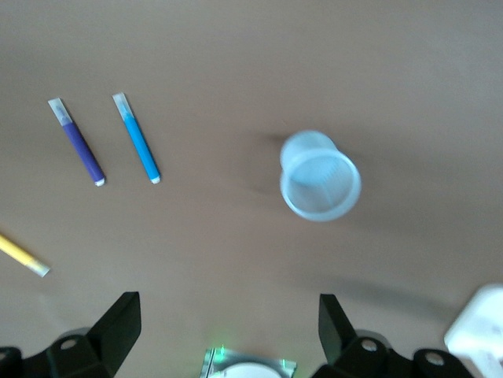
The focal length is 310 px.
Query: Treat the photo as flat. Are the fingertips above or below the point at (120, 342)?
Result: above
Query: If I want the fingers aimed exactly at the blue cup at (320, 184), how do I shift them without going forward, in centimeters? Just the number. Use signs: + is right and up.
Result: 11.2, 3.5
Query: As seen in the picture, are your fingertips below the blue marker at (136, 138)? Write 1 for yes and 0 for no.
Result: 1
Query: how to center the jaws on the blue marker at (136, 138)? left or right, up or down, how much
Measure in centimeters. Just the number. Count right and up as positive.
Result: -15.2, 10.2
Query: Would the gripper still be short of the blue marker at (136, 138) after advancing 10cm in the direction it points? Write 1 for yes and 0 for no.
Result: 1
